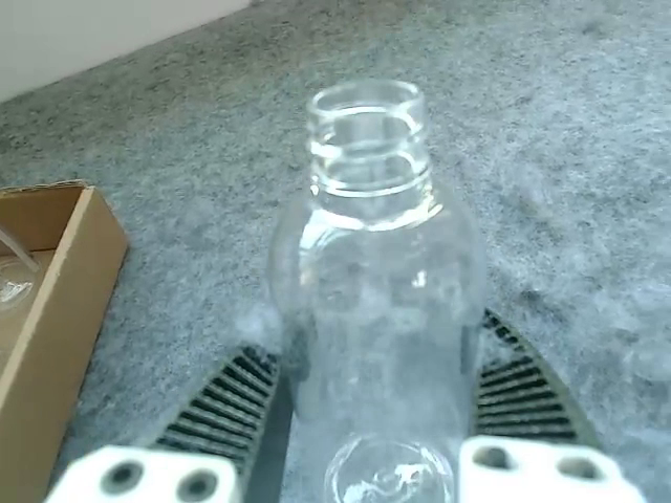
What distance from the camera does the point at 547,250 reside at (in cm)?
21.6

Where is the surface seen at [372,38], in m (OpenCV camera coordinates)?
(0.028, -0.157, 0.350)

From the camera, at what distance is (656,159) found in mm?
243

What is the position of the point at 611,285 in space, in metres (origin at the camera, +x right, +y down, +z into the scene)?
(0.117, 0.015, 0.201)

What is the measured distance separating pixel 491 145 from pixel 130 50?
29.7 cm

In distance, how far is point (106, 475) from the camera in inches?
2.90

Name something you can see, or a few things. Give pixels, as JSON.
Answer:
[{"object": "clear bottle", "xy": [372, 263]}]

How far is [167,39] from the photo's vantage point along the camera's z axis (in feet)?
1.267

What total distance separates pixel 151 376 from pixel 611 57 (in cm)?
32.5

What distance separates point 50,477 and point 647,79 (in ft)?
1.198

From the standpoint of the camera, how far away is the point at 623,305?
195 mm

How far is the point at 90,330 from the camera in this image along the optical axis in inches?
8.17

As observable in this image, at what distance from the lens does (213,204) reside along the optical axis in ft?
0.856

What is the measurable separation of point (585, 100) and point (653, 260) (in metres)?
0.117

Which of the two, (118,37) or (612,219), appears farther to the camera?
(118,37)

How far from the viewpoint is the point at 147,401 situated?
19.3cm

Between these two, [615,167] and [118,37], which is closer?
[615,167]

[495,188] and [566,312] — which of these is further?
[495,188]
